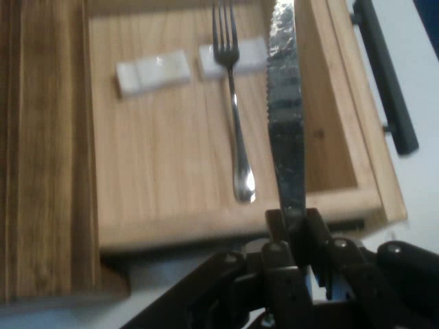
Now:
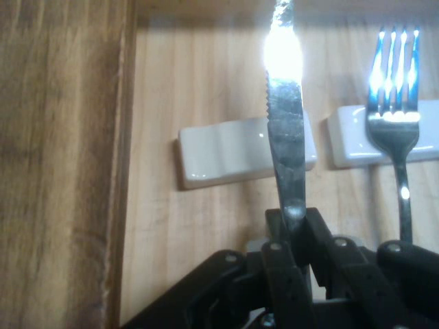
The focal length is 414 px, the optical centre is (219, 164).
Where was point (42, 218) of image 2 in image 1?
[58, 74]
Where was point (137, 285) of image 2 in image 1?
[101, 149]
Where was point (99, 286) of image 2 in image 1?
[83, 94]
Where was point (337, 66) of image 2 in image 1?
[201, 30]
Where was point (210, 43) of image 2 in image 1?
[129, 23]
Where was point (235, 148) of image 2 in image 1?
[146, 73]
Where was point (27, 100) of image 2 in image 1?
[45, 34]
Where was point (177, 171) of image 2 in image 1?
[117, 91]
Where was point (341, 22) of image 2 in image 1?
[202, 6]
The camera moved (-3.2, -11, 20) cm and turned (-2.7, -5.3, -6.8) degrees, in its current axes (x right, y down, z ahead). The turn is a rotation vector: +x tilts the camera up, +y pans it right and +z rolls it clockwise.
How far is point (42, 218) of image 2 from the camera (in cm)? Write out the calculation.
Match in image 1: (58, 74)
Lens distortion: small
Without the rotation = (58, 74) rotated by (2.7, 5.3, 6.8) degrees = (111, 40)
Shift in y = 40 − 218 = -178 px
Pixels from centre = 40 − 164 = -124 px
Depth = (focal length × move down − pixels from centre × move ahead) / shift = (414 × (-11) − (-124) × 20) / (-178) = (-4554 − (-2480)) / (-178) = -2074 / (-178) = 11.7 cm
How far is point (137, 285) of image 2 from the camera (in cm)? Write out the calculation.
Match in image 1: (101, 149)
Lens distortion: small
Without the rotation = (101, 149) rotated by (2.7, 5.3, 6.8) degrees = (145, 119)
Shift in y = 119 − 285 = -166 px
Pixels from centre = 119 − 164 = -45 px
Depth = (focal length × move down − pixels from centre × move ahead) / shift = (414 × (-11) − (-45) × 20) / (-166) = (-4554 − (-900)) / (-166) = -3654 / (-166) = 22.0 cm
